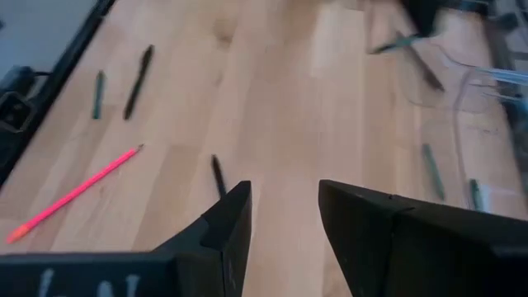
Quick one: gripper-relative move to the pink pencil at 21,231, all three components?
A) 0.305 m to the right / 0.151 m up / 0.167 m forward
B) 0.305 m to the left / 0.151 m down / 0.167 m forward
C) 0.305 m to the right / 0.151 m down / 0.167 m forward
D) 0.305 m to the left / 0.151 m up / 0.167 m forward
B) 0.305 m to the left / 0.151 m down / 0.167 m forward
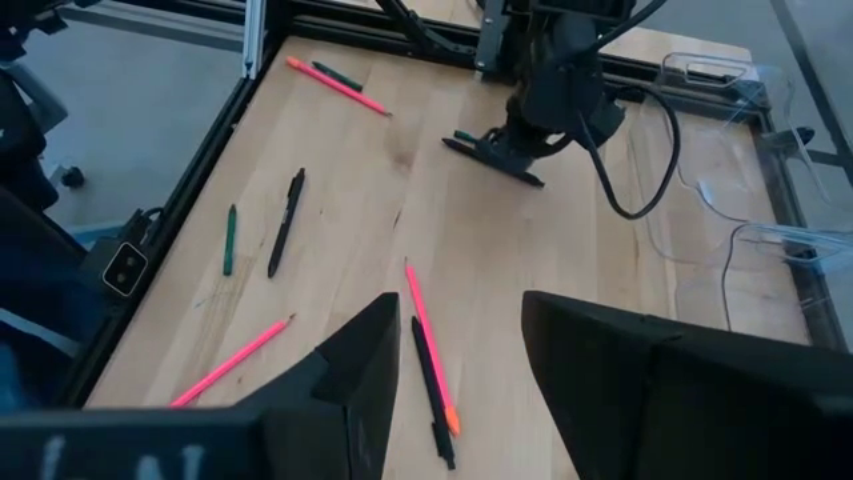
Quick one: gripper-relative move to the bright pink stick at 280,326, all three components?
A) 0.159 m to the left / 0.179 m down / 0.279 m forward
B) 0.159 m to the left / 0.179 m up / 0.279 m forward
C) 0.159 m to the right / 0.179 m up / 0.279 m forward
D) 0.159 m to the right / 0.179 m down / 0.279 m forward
A) 0.159 m to the left / 0.179 m down / 0.279 m forward
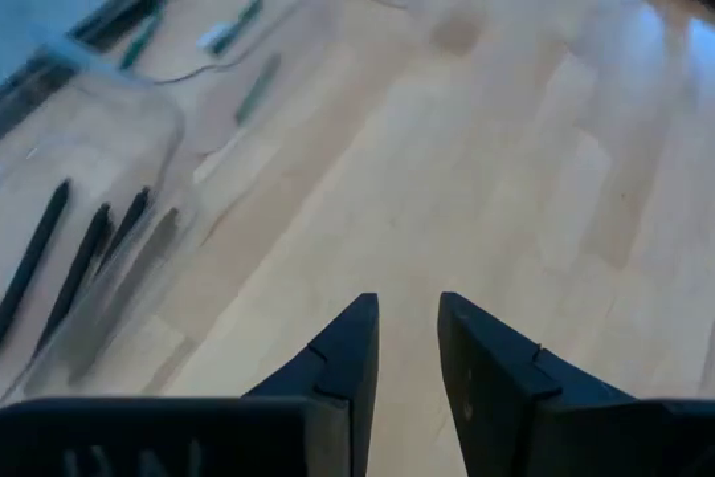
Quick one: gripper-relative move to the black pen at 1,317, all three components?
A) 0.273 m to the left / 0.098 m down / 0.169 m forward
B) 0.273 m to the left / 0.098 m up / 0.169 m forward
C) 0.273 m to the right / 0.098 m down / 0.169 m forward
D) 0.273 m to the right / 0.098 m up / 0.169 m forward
A) 0.273 m to the left / 0.098 m down / 0.169 m forward
